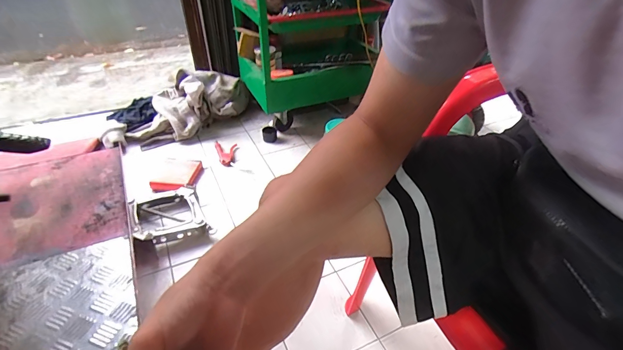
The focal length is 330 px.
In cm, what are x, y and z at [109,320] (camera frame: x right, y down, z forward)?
(-35.6, 25.6, 58.9)

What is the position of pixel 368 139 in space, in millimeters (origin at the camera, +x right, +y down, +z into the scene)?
(60, -37, 353)

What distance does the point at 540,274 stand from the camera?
353mm

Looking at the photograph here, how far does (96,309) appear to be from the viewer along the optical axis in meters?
0.60

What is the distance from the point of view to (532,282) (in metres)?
0.36

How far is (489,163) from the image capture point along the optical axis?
409 mm

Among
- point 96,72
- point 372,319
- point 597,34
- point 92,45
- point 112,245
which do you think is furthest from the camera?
point 92,45

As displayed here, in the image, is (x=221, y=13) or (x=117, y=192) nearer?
(x=117, y=192)

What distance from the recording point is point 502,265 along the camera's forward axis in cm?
38.2

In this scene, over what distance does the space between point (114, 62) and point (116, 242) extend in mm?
1612

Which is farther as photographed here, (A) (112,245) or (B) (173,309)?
(A) (112,245)

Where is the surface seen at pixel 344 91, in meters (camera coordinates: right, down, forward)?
(0.132, -0.340, 1.355)

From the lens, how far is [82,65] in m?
1.85

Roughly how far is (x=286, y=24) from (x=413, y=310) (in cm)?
102.6

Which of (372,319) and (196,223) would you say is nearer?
(372,319)

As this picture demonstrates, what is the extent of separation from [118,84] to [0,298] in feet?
4.27

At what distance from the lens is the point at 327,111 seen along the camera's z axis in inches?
58.61

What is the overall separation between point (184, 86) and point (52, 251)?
828 mm

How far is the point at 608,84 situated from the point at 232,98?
4.485ft

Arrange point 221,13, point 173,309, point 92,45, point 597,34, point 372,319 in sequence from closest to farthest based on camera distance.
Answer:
point 597,34 < point 173,309 < point 372,319 < point 221,13 < point 92,45

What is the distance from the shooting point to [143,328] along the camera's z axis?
9.25 inches

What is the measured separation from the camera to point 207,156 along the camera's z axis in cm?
122.6

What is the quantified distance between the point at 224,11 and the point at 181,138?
51.7 centimetres
